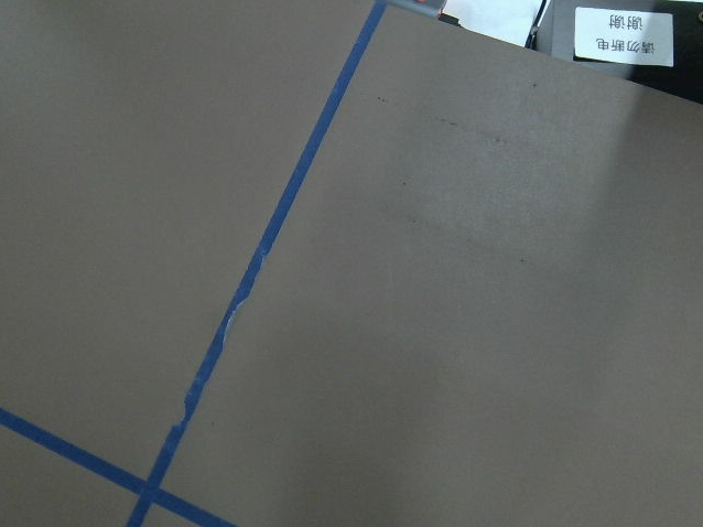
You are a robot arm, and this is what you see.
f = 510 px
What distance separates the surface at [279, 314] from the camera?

Roughly 0.364 meters.

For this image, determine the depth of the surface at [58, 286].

0.379 meters, roughly.

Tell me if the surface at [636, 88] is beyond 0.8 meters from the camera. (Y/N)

N

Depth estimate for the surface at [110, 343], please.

Somewhere near 0.368 meters.

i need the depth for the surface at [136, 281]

Estimated at 0.376 meters.

